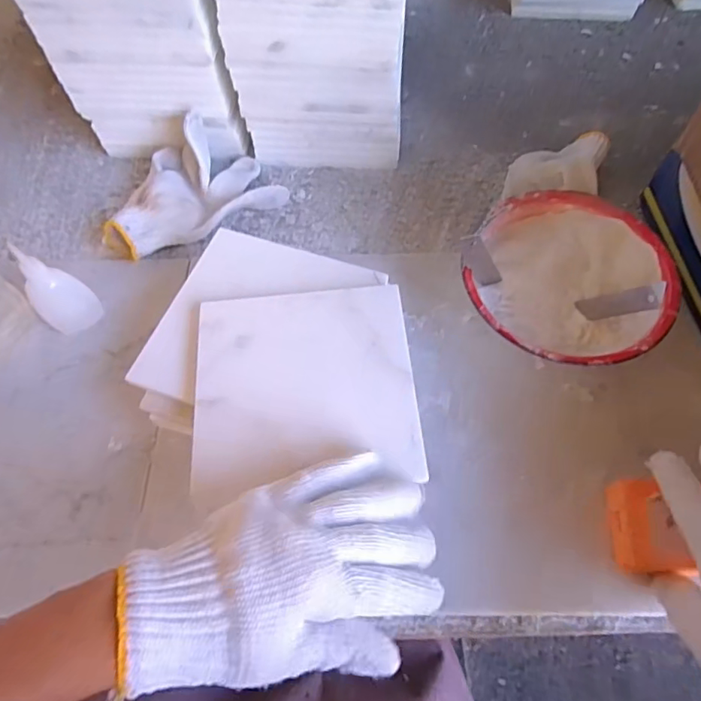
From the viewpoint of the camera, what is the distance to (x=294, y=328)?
0.381m

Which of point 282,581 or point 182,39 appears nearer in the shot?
point 282,581

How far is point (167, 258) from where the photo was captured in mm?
502

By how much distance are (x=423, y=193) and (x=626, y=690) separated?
1.014m

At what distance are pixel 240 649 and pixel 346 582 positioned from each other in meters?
0.056

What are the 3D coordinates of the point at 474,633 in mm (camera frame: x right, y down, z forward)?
(86, 195, 355)

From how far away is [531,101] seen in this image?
0.594 meters

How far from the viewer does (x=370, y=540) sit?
27.8 cm

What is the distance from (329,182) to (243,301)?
214 millimetres

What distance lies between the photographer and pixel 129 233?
47.2 centimetres

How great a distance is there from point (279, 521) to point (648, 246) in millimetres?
373

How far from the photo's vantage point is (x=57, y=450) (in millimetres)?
409

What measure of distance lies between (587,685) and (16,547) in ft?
3.433

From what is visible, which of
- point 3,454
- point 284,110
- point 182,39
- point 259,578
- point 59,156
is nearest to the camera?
point 259,578

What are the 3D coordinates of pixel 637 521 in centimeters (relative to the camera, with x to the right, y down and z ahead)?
(19.1, 11.4, 34.1)

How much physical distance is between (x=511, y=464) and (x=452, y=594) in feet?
0.344

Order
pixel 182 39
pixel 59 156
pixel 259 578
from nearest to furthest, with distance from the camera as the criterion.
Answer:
1. pixel 259 578
2. pixel 182 39
3. pixel 59 156

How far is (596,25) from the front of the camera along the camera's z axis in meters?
0.657

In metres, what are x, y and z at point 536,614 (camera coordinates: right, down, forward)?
(0.128, 0.181, 0.352)

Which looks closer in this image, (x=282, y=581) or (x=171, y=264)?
(x=282, y=581)

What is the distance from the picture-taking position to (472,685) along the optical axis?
99.0 centimetres

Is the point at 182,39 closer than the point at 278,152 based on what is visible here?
Yes

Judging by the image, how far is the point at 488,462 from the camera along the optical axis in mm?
399
